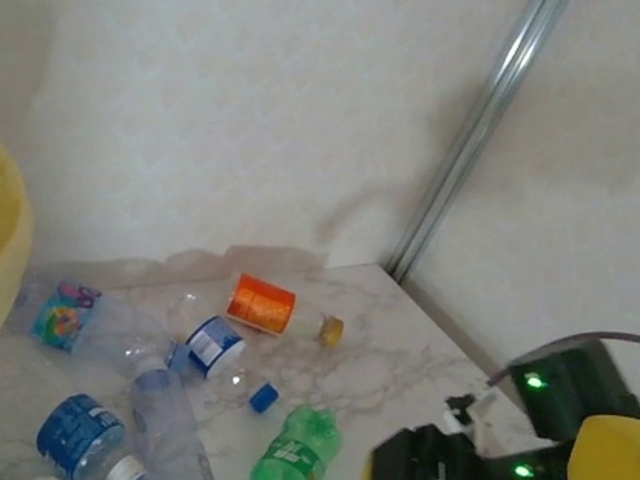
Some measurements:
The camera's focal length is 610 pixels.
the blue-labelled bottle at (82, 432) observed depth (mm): 479
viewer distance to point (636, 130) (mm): 782
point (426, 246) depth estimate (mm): 1035
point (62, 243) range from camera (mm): 641
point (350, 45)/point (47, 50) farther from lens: point (350, 45)
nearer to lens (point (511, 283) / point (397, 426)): point (397, 426)
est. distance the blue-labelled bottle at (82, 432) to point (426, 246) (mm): 685
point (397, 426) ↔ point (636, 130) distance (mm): 466
